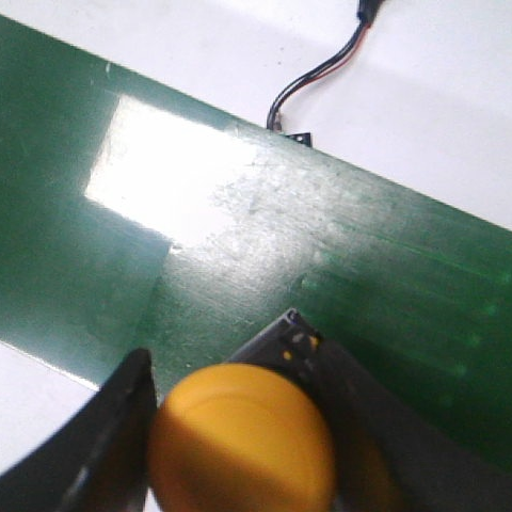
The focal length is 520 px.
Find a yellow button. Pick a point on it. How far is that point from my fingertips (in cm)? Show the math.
Where the fingertips would meet: at (242, 387), depth ≈ 11.7 cm
Yellow button: at (240, 443), depth ≈ 8.6 cm
Ahead = object depth - fingertip depth = 8.6 - 11.7 = -3.1 cm
Right of the fingertips ≈ -0.1 cm
Down from the fingertips ≈ 0.1 cm
Straight-line distance = √(ahead² + right² + down²) = √((-3.1)² + (-0.1)² + 0.1²) = 3.1 cm
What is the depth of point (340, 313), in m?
0.24
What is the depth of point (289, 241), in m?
0.24
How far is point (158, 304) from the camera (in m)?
0.25
